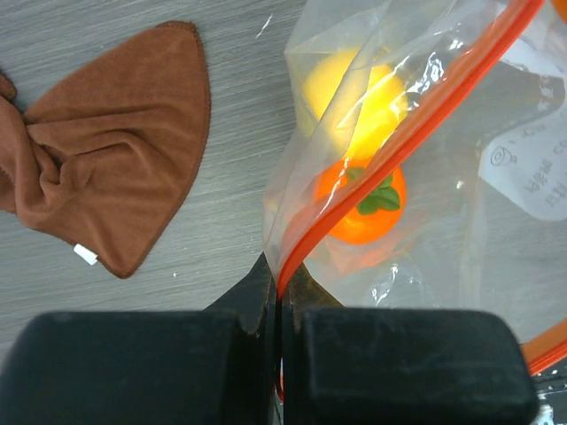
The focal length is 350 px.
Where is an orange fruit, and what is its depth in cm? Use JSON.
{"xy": [375, 216], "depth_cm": 29.5}
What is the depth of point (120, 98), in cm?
33.2
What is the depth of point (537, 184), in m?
0.335
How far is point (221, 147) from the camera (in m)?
0.346
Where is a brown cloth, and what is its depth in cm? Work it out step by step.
Position in the image: (101, 158)
Edge pixels: (104, 54), (104, 265)
Apparent span = 265 − 54 = 211 px
True span ≈ 21.5 cm
Distance from the camera = focal length × true span / apparent span = 350 × 21.5 / 211 = 35.7 cm
